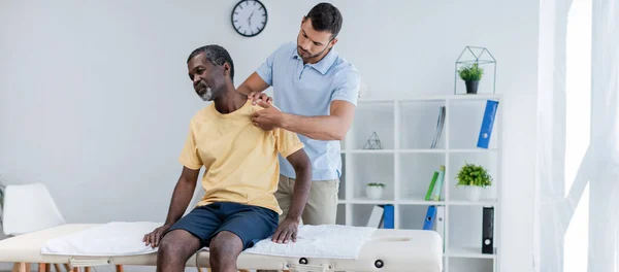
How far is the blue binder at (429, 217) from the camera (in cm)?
344.5
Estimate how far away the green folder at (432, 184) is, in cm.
347.1
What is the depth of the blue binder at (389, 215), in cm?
351.2
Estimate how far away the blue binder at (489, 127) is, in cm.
334.8
